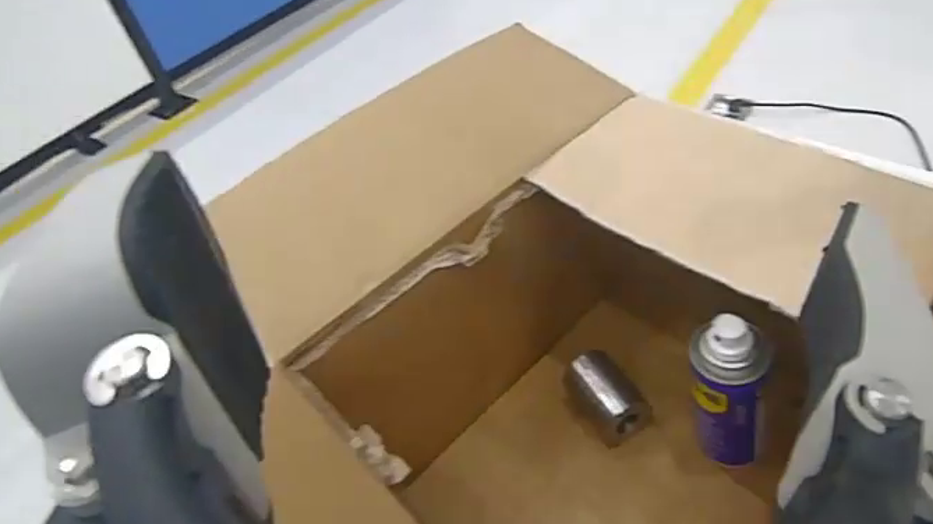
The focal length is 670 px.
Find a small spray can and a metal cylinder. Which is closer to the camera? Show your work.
Small spray can: pixel (730, 397), depth ≈ 35.9 cm
Metal cylinder: pixel (605, 397), depth ≈ 43.3 cm
Compare the depths: 35.9 < 43.3
Closer: small spray can
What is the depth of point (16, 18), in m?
1.90
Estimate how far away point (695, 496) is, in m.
0.40
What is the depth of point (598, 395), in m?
0.44
